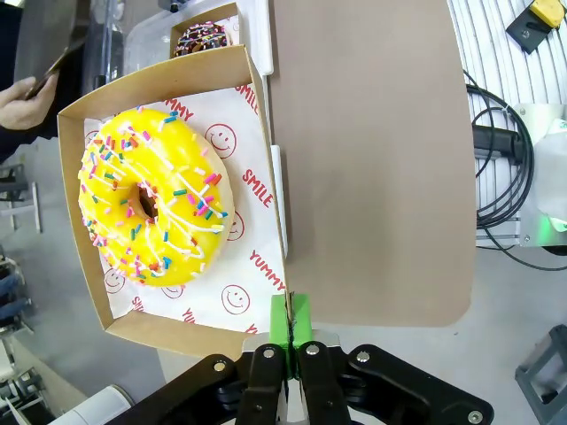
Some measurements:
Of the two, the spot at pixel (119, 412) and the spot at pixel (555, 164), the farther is the spot at pixel (119, 412).
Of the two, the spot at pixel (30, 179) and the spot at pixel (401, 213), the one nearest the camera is the spot at pixel (401, 213).
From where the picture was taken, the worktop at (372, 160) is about 15.4 in away.
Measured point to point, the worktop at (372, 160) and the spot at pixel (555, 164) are 11.6 in apart.
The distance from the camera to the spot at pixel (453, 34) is 12.6 in.
